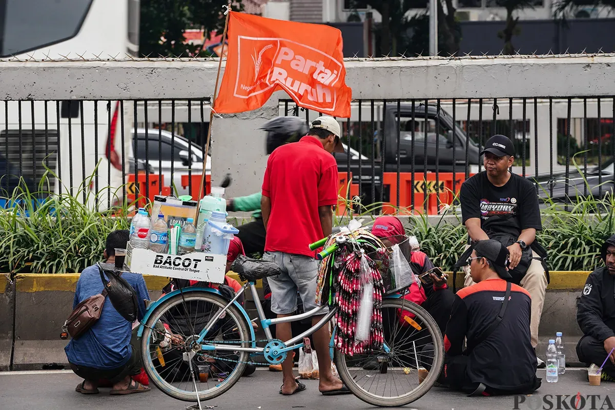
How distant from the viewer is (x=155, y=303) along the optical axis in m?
11.1

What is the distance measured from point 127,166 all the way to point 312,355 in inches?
318

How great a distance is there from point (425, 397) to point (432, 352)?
786 mm

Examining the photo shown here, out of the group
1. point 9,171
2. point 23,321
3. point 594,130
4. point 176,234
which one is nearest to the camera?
point 176,234

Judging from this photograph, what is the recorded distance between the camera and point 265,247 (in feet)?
38.4

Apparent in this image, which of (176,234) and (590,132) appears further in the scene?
(590,132)

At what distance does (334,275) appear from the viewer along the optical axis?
1101 centimetres

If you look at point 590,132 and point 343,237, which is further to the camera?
point 590,132

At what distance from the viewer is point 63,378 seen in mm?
13156

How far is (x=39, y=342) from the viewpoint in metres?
14.1

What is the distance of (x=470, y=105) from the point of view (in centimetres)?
1652

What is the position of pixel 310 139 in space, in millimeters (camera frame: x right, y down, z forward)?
(21, -484, 11797)

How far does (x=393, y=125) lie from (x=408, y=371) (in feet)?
52.0

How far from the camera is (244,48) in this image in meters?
13.6

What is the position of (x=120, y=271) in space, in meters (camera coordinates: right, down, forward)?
(-1.38, 0.49, 11.84)

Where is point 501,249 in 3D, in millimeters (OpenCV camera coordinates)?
(1437, 331, 11852)

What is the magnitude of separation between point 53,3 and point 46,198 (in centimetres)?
838

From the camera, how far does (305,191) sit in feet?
37.7

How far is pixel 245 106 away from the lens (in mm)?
13781

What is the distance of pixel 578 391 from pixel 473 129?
20321mm

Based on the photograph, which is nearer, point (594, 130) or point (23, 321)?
point (23, 321)

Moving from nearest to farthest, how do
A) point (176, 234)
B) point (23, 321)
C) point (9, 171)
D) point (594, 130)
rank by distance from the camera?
point (176, 234) → point (23, 321) → point (9, 171) → point (594, 130)

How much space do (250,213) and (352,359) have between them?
5.27 metres
